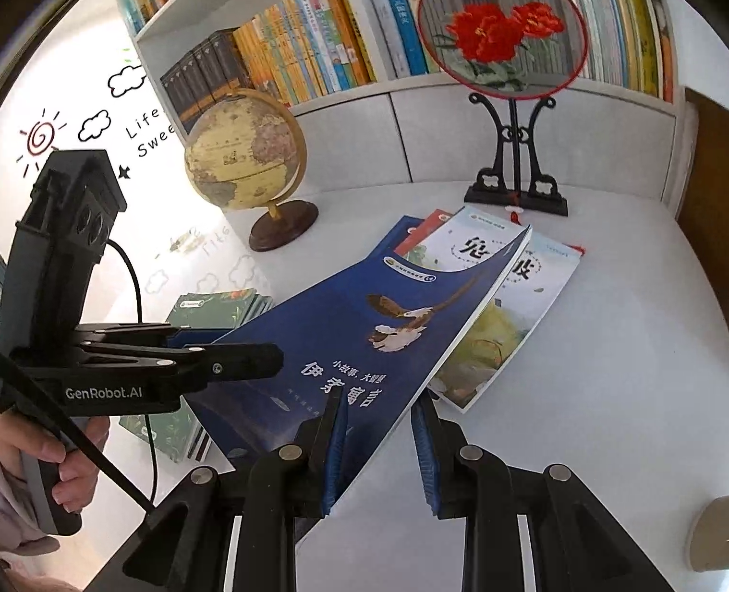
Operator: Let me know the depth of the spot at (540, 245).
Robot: 29.1cm from the camera.
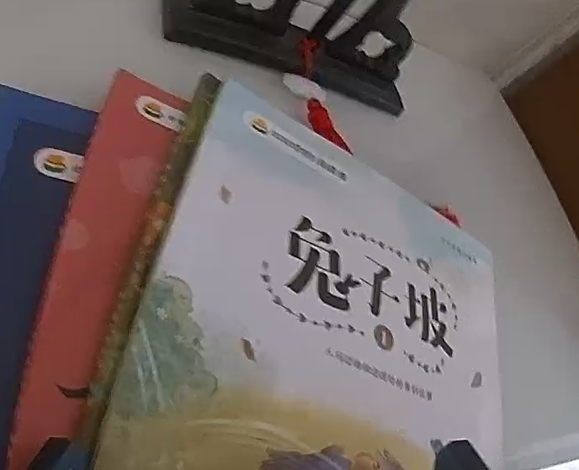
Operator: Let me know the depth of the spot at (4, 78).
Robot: 16.9cm from the camera.
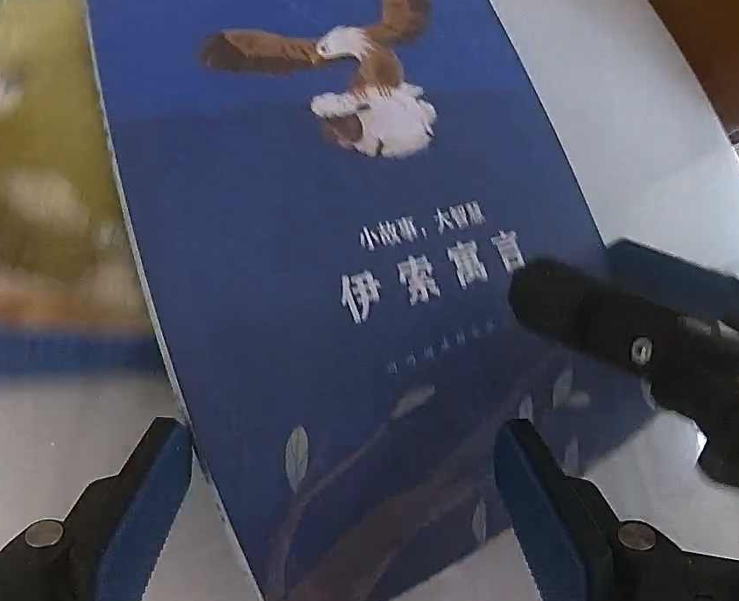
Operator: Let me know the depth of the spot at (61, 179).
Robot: 11.8cm from the camera.
